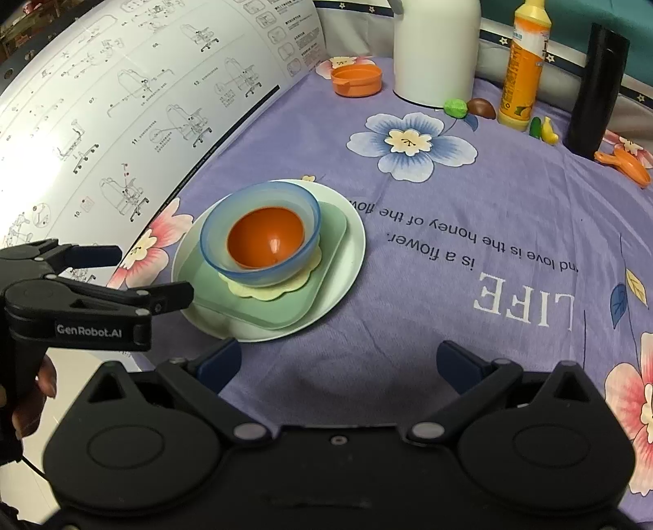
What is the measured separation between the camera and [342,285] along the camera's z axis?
24.3 centimetres

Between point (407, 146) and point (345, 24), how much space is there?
0.422m

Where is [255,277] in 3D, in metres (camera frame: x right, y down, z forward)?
(-0.061, 0.006, 0.218)

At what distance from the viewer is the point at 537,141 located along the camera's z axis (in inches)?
14.17

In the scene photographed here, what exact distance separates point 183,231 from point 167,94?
0.238 meters

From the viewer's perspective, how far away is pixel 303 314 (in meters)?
0.235

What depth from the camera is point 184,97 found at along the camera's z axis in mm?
374

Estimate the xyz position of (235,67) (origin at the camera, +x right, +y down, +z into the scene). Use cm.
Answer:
(-17.6, -34.9, 41.5)

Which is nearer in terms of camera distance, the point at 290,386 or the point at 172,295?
the point at 172,295

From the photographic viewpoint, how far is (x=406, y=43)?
0.365 meters

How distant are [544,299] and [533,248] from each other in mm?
60

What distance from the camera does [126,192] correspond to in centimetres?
35.2

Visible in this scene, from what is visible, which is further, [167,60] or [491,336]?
[167,60]

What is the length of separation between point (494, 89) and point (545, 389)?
0.592 meters

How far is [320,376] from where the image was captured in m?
0.217

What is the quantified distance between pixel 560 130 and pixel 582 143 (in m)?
0.077

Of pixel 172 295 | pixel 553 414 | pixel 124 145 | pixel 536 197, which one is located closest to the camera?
pixel 553 414

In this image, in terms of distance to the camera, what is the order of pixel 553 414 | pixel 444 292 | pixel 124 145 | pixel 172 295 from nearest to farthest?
pixel 553 414
pixel 172 295
pixel 444 292
pixel 124 145

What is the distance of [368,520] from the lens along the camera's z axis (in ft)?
0.111

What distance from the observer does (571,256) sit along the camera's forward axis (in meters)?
0.250

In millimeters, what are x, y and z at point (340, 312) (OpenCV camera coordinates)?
(3, 35, 244)

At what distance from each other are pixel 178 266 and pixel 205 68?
34.9 cm

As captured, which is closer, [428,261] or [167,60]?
[428,261]
